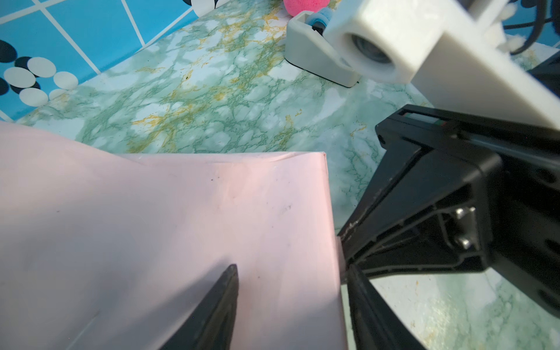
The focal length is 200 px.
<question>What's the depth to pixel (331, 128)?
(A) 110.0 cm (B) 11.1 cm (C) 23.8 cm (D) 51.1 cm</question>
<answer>(C) 23.8 cm</answer>
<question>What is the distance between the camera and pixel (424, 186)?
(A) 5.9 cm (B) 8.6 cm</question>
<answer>(B) 8.6 cm</answer>
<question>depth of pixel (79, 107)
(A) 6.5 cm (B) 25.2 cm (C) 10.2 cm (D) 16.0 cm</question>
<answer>(B) 25.2 cm</answer>
